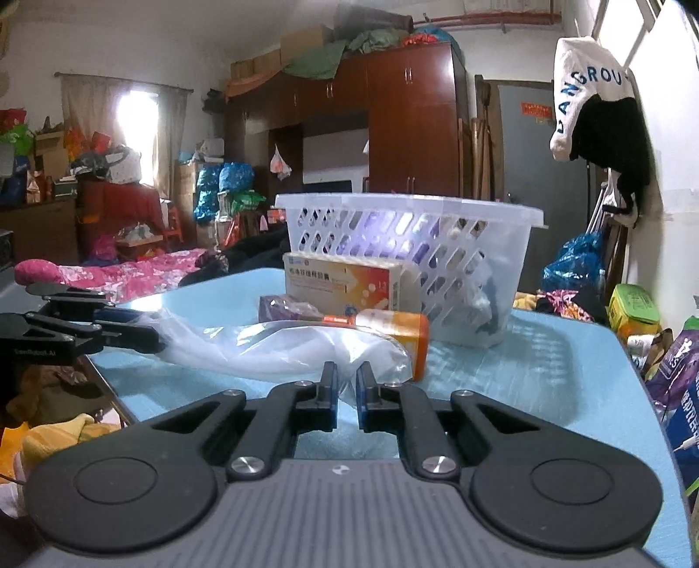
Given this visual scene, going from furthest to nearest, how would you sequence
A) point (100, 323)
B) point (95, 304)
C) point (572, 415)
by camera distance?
point (95, 304), point (100, 323), point (572, 415)

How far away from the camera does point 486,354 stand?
26.3 centimetres

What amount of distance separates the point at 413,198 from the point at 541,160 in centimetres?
255.2

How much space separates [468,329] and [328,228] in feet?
0.54

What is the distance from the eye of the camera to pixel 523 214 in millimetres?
220

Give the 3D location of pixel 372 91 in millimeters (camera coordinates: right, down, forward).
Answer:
(218, -1694, 2375)

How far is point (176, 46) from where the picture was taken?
2.71 m

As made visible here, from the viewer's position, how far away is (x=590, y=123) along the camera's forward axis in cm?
83.8

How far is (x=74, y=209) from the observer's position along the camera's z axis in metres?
2.01

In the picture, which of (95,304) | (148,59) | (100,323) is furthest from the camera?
(148,59)

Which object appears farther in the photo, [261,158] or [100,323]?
[261,158]

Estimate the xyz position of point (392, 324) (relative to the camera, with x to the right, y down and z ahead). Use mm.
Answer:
(33, 22, 231)

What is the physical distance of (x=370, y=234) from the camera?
0.29 metres

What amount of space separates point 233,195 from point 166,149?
1171 millimetres

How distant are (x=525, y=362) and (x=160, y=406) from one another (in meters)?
0.28

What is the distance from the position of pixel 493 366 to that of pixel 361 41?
306.8 cm

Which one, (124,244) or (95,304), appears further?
(124,244)

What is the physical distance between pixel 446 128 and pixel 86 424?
2.60m

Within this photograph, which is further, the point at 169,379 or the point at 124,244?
the point at 124,244

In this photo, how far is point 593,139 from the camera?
33.81 inches

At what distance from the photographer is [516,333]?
0.30m

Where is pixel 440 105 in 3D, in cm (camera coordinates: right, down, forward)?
(71.9, -144.5, 213.9)

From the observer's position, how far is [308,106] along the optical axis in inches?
106.89
